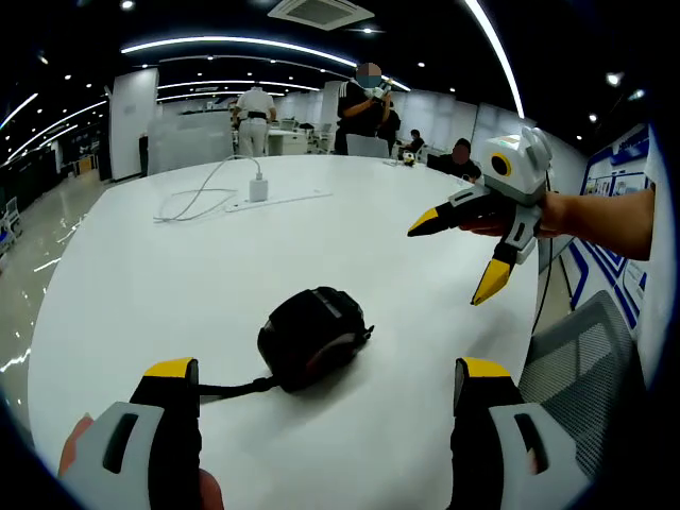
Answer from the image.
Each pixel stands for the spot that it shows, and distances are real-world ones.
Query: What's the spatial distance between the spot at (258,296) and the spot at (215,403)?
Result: 14.2 centimeters.
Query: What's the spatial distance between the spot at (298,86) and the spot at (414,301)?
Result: 718.9 centimeters.
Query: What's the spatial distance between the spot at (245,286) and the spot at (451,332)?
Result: 27.4 centimeters.
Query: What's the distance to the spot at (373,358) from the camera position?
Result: 21.4 centimeters.
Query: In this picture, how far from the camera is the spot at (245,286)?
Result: 27.6 centimeters.
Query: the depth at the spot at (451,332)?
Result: 25.4 centimeters.
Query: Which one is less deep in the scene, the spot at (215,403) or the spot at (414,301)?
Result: The spot at (215,403).
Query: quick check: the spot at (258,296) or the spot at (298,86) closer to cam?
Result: The spot at (258,296).
